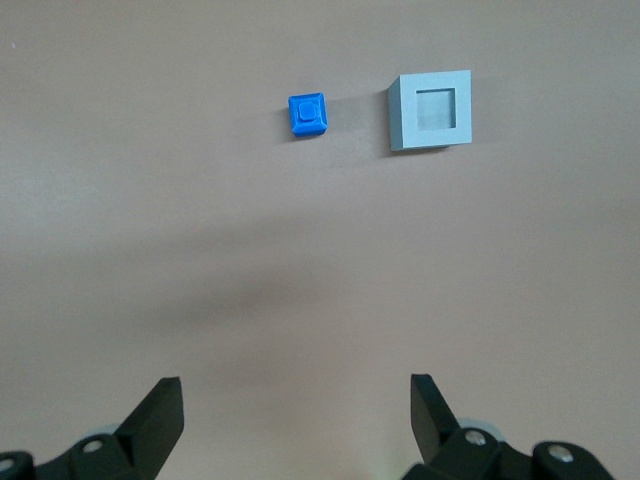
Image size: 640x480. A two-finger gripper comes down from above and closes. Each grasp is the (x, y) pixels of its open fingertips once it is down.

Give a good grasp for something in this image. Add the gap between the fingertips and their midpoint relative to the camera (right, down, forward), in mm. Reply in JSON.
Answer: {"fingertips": [[283, 119], [332, 112]], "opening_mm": 69, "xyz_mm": [-22, -171, 528]}

